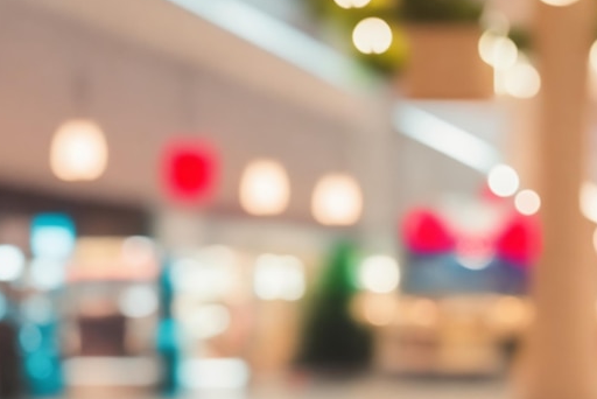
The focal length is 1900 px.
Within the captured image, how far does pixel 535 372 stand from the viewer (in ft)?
37.8

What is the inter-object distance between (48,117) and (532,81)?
7674 millimetres

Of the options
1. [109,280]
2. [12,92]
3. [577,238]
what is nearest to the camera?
[577,238]

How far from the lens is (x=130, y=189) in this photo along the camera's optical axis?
1601 cm

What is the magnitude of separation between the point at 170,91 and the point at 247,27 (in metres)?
1.40

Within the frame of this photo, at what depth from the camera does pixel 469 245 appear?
66.6 ft

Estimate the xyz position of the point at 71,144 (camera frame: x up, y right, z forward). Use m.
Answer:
(0.39, -1.61, 13.55)

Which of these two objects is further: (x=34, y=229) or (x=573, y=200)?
(x=34, y=229)

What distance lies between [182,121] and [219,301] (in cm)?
360

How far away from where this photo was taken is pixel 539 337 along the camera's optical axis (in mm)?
11524

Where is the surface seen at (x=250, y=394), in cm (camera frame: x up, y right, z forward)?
(-160, -40, 1563)

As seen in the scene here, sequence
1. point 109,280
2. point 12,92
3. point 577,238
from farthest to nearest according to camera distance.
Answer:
point 109,280
point 12,92
point 577,238

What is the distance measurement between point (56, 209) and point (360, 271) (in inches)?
266

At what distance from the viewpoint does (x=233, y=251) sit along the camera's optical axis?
1994 centimetres

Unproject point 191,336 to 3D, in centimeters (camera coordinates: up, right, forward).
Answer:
(-141, -110, 1962)

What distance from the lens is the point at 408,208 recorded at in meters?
24.3

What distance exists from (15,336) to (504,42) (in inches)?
175

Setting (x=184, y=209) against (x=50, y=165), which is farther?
(x=184, y=209)

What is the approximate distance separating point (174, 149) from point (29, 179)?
1.31m

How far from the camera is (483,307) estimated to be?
19.3 meters

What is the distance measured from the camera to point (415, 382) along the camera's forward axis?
19.6 metres

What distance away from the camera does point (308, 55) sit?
66.7ft

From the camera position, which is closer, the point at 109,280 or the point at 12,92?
the point at 12,92
